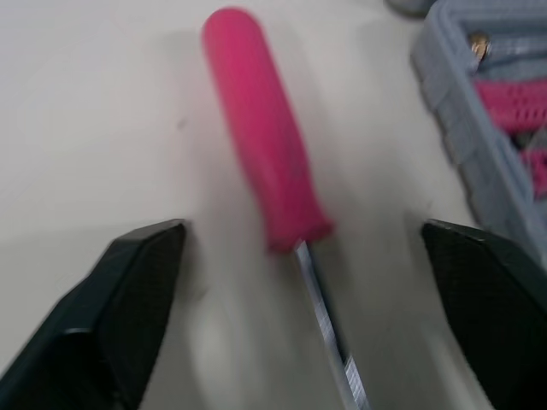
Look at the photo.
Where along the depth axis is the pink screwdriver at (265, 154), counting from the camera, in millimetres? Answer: It's roughly 102mm from the lens.
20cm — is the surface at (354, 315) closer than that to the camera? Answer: yes
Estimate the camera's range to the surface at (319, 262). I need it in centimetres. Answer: That's 10.3cm.
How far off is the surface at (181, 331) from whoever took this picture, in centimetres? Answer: The camera is 9.1cm from the surface at (181, 331).
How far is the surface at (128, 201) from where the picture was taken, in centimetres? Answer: 10.2cm or so.
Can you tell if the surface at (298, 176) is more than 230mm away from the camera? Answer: no
